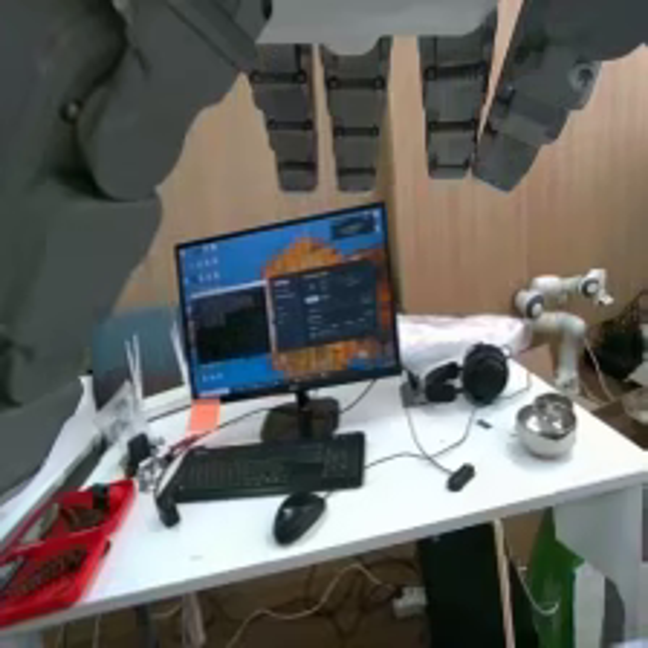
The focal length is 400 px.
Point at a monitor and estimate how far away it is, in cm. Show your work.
Position in the image: (305, 305)
Edges: (183, 326), (395, 296)
Span in the image = sqrt((395 - 183)^2 + (326 - 296)^2) = 214 px
True span: about 54.7 cm
Depth = focal length * true span / span in the image = 400 * 54.7 / 214 = 102.2 cm
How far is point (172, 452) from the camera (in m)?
1.028
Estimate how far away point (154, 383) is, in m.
2.582
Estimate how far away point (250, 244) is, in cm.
100.2
